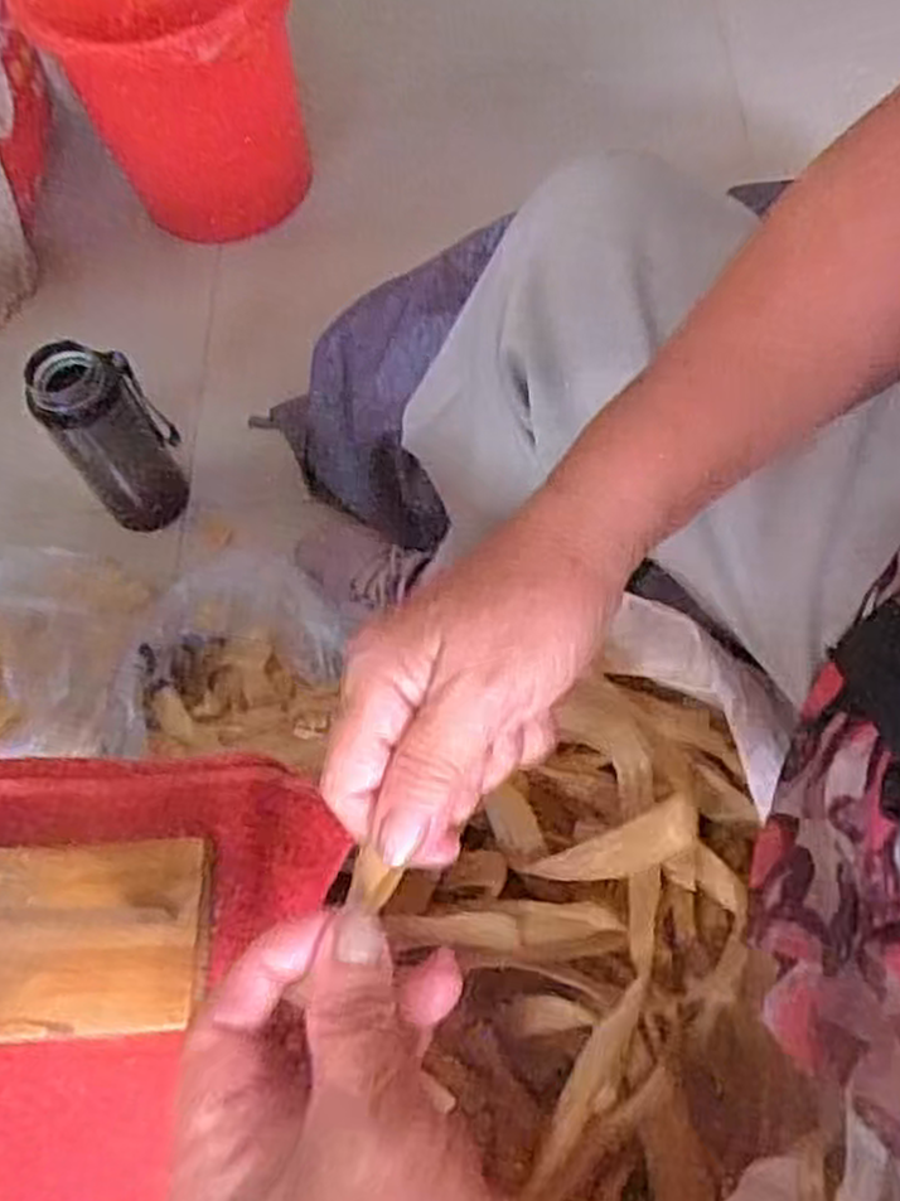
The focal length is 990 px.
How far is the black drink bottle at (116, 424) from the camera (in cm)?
82.5
